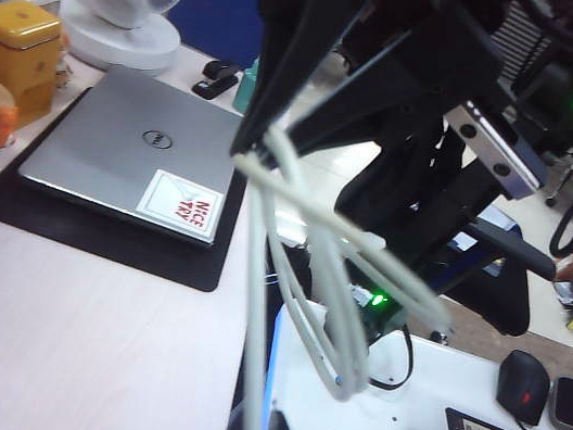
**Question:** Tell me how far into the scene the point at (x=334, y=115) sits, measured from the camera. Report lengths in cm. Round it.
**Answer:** The camera sees the point at (x=334, y=115) at a depth of 14 cm.

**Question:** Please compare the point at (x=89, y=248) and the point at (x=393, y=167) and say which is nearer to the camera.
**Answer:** Checking the point at (x=89, y=248) against the point at (x=393, y=167), the one with less depth is the point at (x=89, y=248).

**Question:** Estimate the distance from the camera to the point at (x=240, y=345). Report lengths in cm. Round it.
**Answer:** The depth of the point at (x=240, y=345) is 54 cm.

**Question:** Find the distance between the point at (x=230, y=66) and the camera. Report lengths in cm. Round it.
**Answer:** The scene depth at the point at (x=230, y=66) is 93 cm.

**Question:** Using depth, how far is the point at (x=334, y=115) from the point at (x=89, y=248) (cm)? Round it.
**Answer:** A string stretched from the point at (x=334, y=115) to the point at (x=89, y=248) would measure 48 cm.

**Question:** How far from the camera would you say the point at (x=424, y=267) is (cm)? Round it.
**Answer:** The distance from the camera to the point at (x=424, y=267) is 51 cm.

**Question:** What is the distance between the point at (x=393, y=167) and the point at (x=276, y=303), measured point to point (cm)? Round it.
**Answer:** The straight-line distance between the point at (x=393, y=167) and the point at (x=276, y=303) is 82 cm.

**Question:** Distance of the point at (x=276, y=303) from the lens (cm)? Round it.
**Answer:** The point at (x=276, y=303) lies at roughly 60 cm from the camera.

